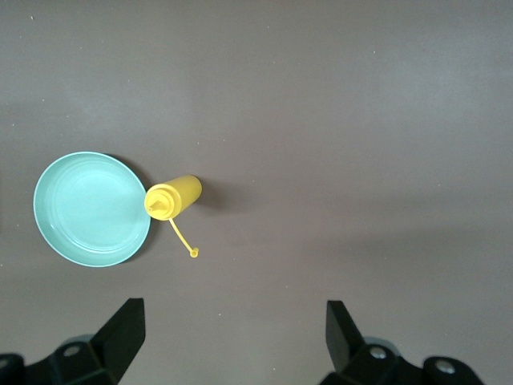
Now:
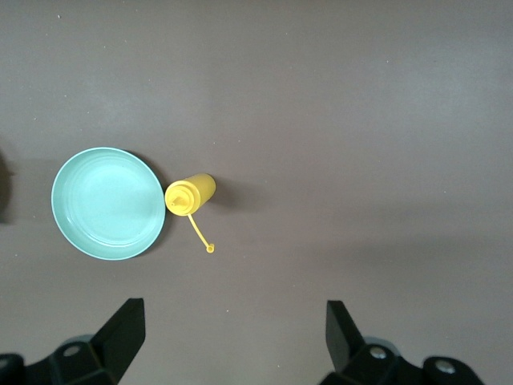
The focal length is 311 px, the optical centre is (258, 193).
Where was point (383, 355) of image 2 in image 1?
on the gripper
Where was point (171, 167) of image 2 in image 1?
[155, 169]
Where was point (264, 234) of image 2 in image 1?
[253, 235]
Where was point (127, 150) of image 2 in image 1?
[108, 154]
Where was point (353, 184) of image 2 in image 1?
[344, 180]
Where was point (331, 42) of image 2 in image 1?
[315, 33]
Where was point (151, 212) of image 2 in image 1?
[137, 217]
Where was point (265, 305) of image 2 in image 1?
[258, 308]
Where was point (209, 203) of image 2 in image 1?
[195, 205]
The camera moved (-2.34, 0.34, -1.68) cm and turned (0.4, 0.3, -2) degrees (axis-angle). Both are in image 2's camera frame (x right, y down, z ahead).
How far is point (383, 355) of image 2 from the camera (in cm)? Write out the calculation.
Match in image 1: it moves with the camera, so can't triangulate
Depth by eye ≈ 10.1 cm
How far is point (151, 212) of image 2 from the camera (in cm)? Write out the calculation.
Match in image 1: (137, 217)
Lens distortion: small
Corrected for the turn = (137, 217) rotated by (-0.4, -0.3, 2) degrees = (134, 215)
Shift in x = 134 - 151 = -17 px
Pixels from centre = 134 - 258 = -124 px
Depth = (focal length * move right - pixels from centre * move ahead) / shift = (311 * (-2.34) - (-124) * (-1.68)) / (-17) = (-727.74 - 208.32) / (-17) = -936.06 / (-17) = 55.1 cm
